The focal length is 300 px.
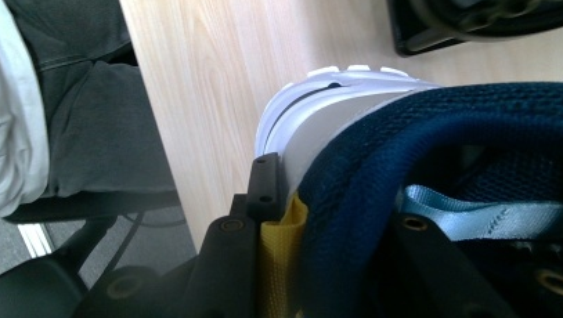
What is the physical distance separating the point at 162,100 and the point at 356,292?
0.995 feet

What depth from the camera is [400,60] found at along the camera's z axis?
0.996ft

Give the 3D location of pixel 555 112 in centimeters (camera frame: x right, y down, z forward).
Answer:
(6.2, -1.0, 6.8)

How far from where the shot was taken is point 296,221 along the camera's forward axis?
0.077 meters

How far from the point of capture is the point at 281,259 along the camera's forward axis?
0.070 m

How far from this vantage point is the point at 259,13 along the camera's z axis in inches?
11.73

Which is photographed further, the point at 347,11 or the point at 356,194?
the point at 347,11

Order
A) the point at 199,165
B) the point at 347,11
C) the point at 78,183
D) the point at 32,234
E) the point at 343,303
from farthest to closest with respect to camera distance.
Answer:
the point at 32,234
the point at 78,183
the point at 199,165
the point at 347,11
the point at 343,303

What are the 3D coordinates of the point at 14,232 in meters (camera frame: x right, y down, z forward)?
(-0.939, 0.261, 1.037)

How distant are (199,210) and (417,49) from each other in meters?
0.278

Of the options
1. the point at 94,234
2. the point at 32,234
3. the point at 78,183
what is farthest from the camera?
the point at 32,234

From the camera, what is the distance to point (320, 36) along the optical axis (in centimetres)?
30.1

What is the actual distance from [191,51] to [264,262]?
28.6cm

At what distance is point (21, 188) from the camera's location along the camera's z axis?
39.8cm

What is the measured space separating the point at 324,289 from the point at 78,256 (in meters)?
0.539

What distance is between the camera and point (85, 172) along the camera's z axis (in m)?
0.425

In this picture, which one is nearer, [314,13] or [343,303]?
[343,303]

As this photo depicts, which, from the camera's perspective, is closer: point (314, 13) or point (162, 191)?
point (314, 13)

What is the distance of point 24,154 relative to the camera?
380mm

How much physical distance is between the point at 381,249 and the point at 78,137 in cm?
45.1

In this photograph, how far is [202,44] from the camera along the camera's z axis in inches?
12.02

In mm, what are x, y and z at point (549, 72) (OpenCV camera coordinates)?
(267, -86, 301)

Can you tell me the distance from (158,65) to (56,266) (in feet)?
0.827
